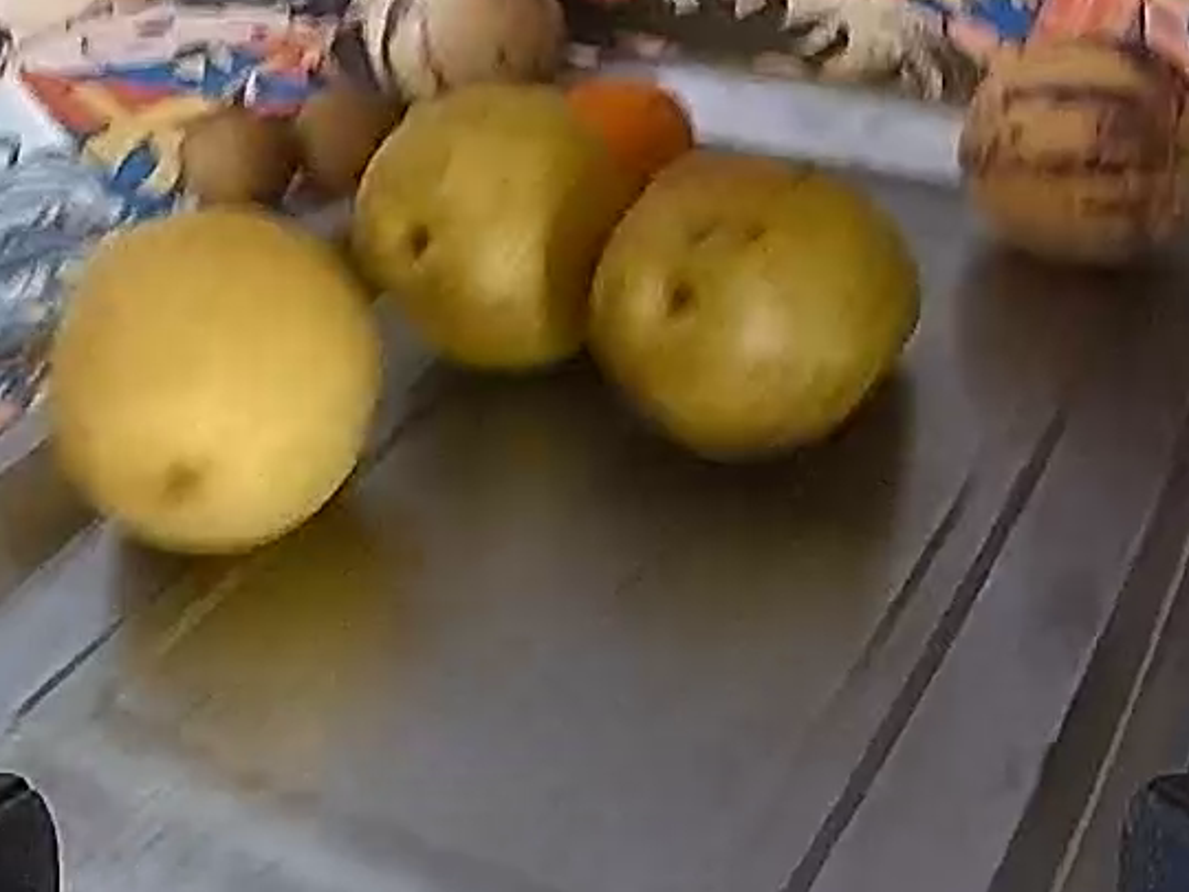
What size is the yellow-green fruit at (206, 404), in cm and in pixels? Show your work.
Actual span ≈ 5.7 cm
Edges: (162, 548), (265, 213)
Span in the image = √((265 - 162)² + (548 - 213)²) = 350 px
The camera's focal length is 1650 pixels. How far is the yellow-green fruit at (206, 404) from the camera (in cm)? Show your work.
Depth = focal length · actual span / span in the image = 1650 · 5.7 / 350 = 26.9 cm
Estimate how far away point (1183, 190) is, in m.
0.33
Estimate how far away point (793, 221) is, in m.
0.27
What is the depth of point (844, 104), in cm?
40.3
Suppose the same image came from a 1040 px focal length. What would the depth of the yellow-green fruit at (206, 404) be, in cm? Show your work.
Depth = focal length · actual span / span in the image = 1040 · 5.7 / 350 = 16.9 cm
